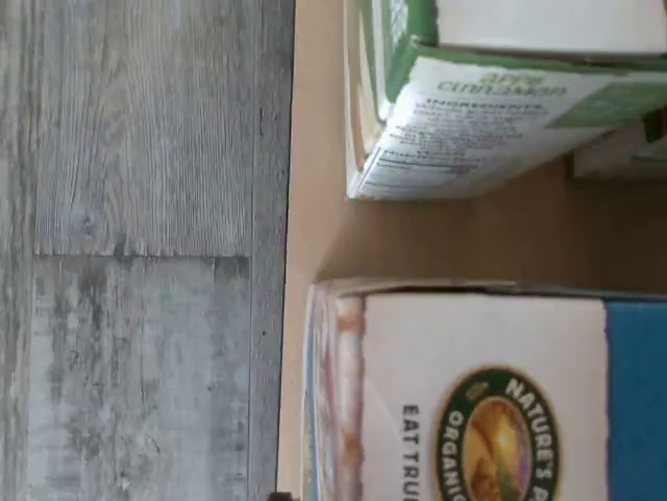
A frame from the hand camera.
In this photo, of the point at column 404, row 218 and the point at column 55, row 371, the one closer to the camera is the point at column 404, row 218.
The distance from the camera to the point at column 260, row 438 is 384 mm.
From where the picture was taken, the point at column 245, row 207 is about 390 mm away.
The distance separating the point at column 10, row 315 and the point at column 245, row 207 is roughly 156 mm.
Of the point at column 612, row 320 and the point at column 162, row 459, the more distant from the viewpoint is the point at column 162, row 459.
